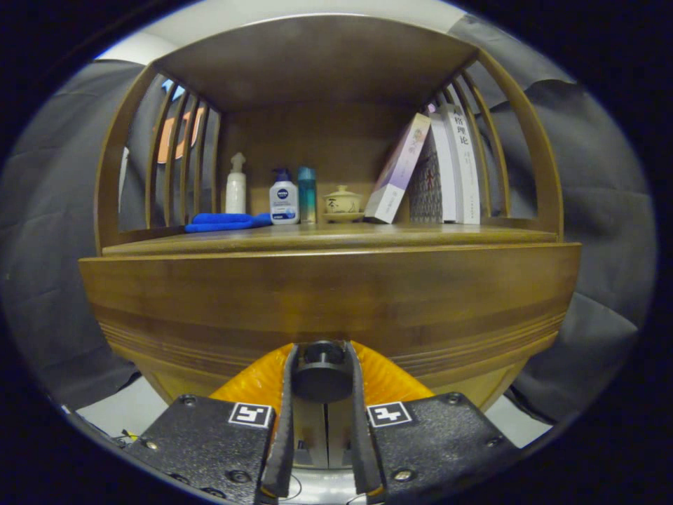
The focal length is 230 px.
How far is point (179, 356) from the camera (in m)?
0.175
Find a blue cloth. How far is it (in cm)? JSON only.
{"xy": [208, 221], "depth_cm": 36.4}
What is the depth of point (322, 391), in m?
0.106
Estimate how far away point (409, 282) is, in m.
0.154
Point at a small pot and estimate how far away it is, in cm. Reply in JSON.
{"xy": [342, 200], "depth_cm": 40.9}
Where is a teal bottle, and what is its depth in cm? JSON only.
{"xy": [305, 174], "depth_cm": 44.9}
